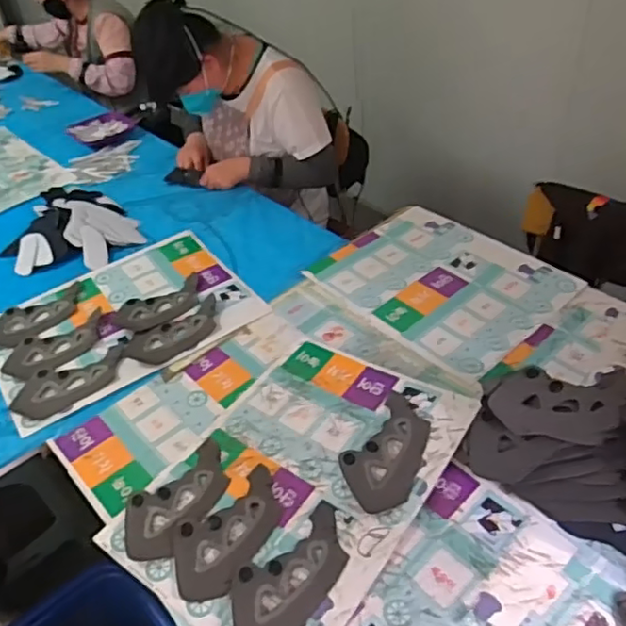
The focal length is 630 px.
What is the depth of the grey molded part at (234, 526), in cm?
94.9
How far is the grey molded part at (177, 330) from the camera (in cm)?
128.7
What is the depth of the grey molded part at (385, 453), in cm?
102.2
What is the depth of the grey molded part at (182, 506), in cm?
100.7
